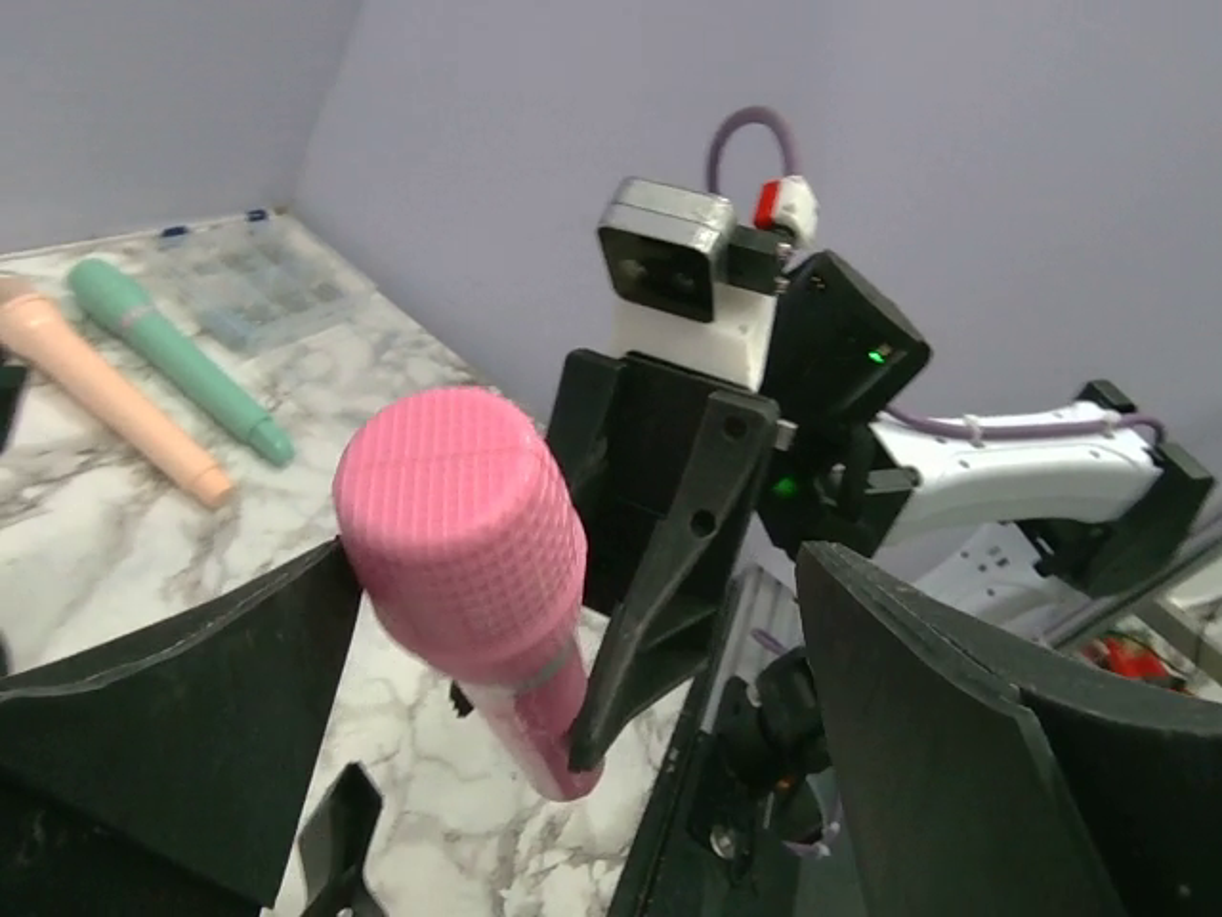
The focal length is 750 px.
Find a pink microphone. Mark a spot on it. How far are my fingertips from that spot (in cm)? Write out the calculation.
Where the fingertips would meet: at (584, 562), depth ~ 14.9 cm
Pink microphone: at (461, 526), depth ~ 12.0 cm
Ahead = object depth - fingertip depth = 12.0 - 14.9 = -2.9 cm
Right of the fingertips ~ -1.9 cm
Down from the fingertips ~ -0.9 cm
Straight-line distance = sqrt(ahead**2 + right**2 + down**2) = sqrt((-2.9)**2 + (-1.9)**2 + (-0.9)**2) = 3.6 cm
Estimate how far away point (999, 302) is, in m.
0.713
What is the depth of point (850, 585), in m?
0.117
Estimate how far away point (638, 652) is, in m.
0.233
